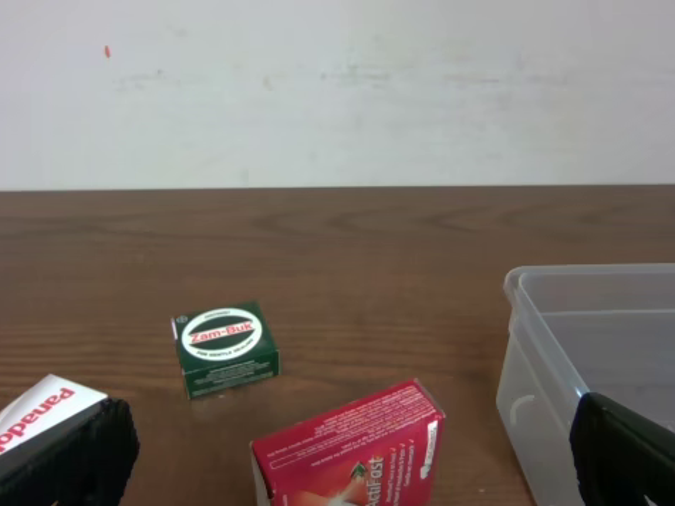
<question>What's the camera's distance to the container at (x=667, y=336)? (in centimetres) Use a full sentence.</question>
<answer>From the viewpoint of this photo, the container at (x=667, y=336) is 30 cm away.</answer>
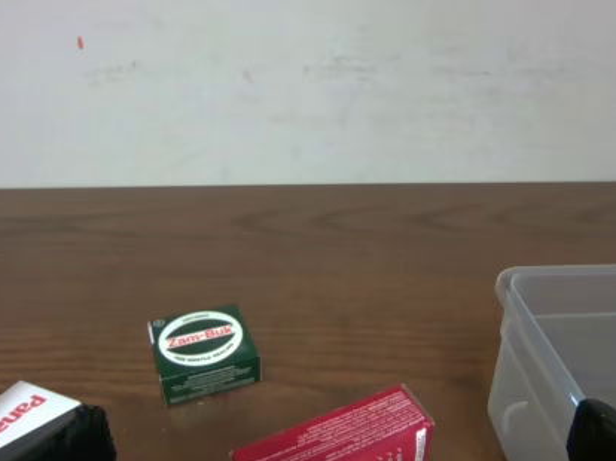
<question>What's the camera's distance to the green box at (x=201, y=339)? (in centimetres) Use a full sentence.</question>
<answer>From the viewpoint of this photo, the green box at (x=201, y=339) is 32 cm away.</answer>
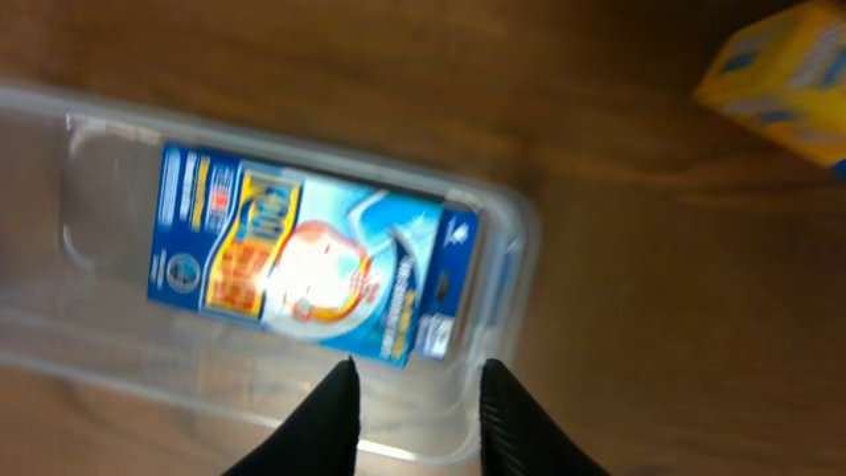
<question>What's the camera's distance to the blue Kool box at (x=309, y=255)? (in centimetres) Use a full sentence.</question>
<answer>From the viewpoint of this photo, the blue Kool box at (x=309, y=255) is 26 cm away.</answer>
